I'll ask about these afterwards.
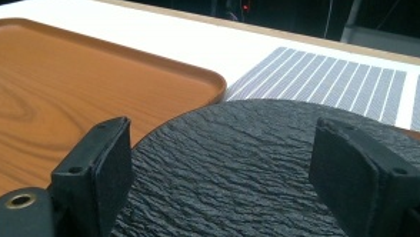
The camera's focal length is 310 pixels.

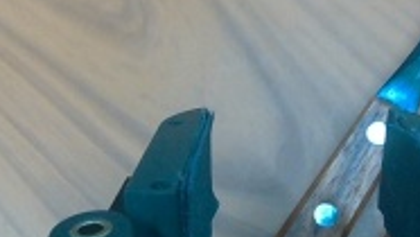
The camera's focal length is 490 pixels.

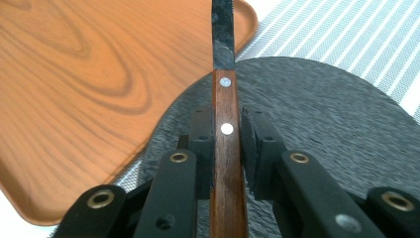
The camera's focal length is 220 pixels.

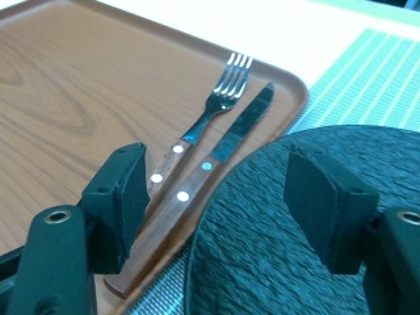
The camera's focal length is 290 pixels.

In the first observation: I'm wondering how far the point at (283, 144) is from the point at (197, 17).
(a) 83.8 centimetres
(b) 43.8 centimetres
b
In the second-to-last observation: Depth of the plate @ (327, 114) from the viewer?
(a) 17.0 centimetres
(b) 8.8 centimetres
a
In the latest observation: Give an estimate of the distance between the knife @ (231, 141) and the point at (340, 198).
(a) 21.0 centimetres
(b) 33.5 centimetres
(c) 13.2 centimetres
c
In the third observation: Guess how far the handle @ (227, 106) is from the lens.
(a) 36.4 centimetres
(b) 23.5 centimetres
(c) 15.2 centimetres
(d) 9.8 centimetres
d
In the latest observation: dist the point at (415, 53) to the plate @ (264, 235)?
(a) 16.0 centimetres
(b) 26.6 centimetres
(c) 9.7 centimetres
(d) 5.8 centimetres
b
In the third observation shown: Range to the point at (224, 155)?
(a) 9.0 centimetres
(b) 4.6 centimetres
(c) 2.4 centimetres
a
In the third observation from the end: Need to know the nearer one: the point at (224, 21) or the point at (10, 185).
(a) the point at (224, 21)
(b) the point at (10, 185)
b
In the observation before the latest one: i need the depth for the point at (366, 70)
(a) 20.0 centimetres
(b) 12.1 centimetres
a
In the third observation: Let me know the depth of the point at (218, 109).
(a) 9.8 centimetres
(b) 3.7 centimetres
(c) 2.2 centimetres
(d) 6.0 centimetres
a
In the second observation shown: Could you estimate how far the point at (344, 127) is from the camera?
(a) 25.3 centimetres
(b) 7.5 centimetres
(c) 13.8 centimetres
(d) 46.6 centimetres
c
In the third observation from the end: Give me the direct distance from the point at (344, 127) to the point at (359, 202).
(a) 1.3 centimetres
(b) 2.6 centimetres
b
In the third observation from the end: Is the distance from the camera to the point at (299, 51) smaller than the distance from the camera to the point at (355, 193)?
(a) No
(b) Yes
a
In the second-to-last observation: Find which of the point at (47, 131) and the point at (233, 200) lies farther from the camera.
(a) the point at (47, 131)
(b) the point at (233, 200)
a
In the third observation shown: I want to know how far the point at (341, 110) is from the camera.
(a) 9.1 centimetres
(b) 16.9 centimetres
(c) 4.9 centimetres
b
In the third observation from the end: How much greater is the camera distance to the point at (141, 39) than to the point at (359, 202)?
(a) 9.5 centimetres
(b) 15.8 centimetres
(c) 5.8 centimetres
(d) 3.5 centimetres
d
